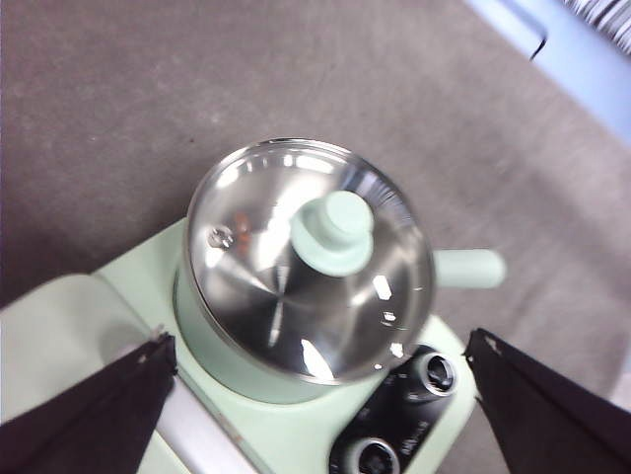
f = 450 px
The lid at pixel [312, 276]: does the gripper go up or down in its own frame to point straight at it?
Go down.

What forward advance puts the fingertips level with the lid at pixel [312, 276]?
About 0.123 meters, forward only.

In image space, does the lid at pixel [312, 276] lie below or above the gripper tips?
The lid at pixel [312, 276] appears above the gripper tips in the photo.

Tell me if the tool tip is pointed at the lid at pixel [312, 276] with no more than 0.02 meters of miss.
Nope

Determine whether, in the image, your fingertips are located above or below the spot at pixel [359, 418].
The fingertips appear above the spot at pixel [359, 418] in the image.

